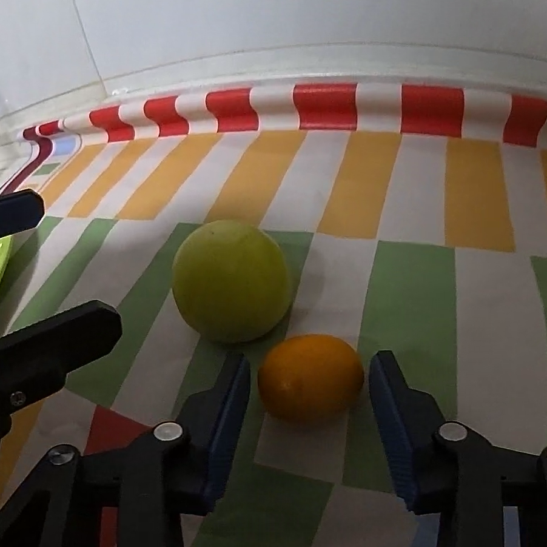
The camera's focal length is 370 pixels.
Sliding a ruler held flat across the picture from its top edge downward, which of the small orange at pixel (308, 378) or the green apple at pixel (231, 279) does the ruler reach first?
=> The green apple
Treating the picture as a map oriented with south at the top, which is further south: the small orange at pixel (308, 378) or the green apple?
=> The green apple
